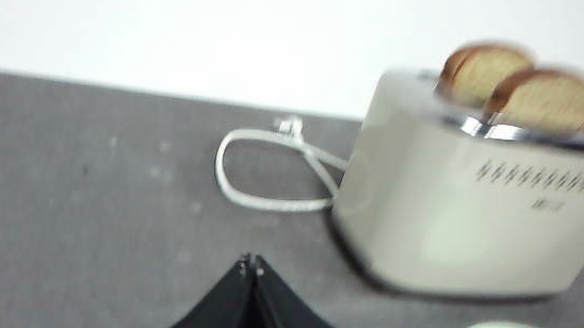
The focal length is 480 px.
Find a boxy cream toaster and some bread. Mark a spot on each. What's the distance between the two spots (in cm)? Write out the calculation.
Boxy cream toaster: pixel (457, 205), depth ~ 40.5 cm
Bread: pixel (542, 99), depth ~ 40.4 cm
Difference in the image plane ~ 11.2 cm
Depth difference = 40.5 - 40.4 = 0.1 cm
Distance = sqrt(difference in the image plane**2 + depth difference**2) = sqrt(11.2**2 + 0.1**2) = 11.2 cm
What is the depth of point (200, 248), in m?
0.46
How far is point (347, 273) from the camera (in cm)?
47.8
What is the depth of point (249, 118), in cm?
79.9
